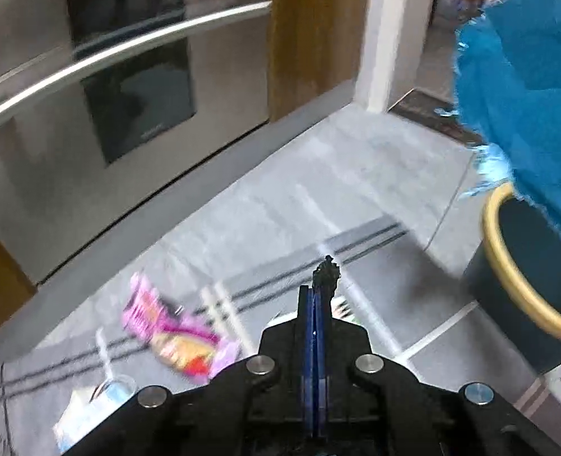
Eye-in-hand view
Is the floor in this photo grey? Yes, it is grey.
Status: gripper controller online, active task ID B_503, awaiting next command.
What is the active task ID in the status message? B_503
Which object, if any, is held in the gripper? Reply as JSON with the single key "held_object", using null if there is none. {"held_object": null}
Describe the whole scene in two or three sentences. A dark gripper reaches over a grey tiled floor where a crumpled pink item and some whitish items are lying. A metallic appliance front with a long handle and a wooden panel runs along the upper left. On the right, blue plastic-like material hangs above a dark container with a yellowish rim.
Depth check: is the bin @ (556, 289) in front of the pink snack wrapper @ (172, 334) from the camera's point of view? no
